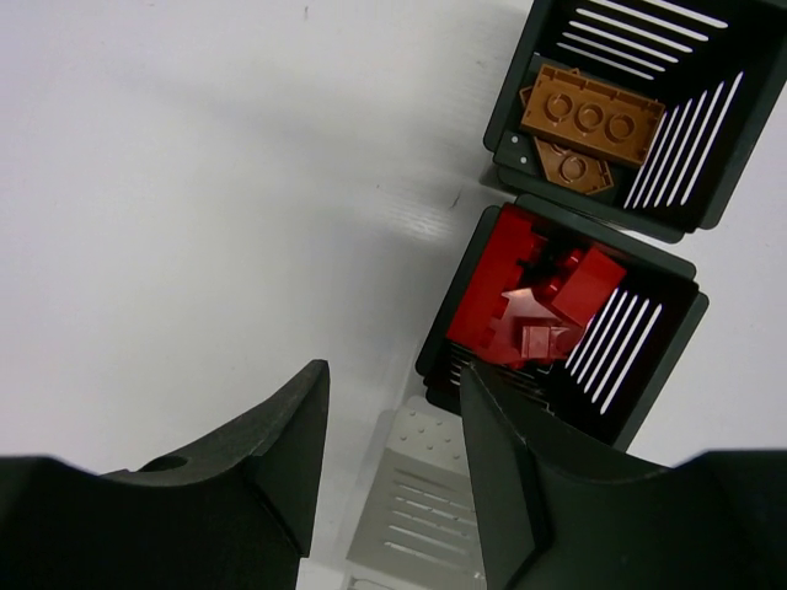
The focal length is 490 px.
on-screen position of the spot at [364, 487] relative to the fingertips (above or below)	below
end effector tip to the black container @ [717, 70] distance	0.175 m
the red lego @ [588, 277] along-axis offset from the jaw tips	0.064 m
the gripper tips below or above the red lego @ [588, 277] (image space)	below
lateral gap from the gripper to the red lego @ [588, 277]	0.085 m to the right
